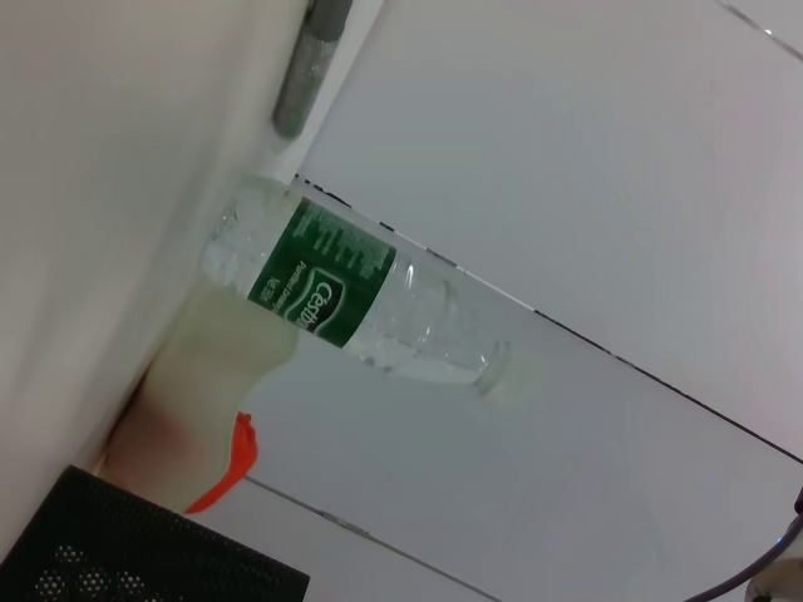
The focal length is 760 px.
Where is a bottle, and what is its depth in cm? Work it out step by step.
Pixel: (280, 250)
Opposite edges: (221, 219), (504, 369)
Size in pixels = sqrt((504 - 221)**2 + (369 - 219)**2) = 320 px
True size ~ 15.9 cm
Depth = focal length * true size / size in pixels = 760 * 15.9 / 320 = 37.8 cm
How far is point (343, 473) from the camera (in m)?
0.671
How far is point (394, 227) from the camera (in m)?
0.930
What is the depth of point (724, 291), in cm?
89.8
